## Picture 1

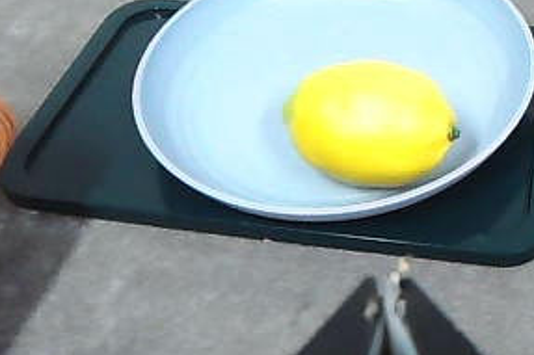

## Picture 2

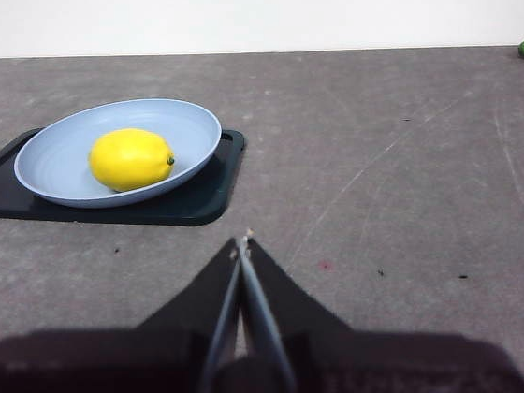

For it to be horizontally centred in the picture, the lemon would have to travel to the right.
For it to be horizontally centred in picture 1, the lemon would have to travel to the left.
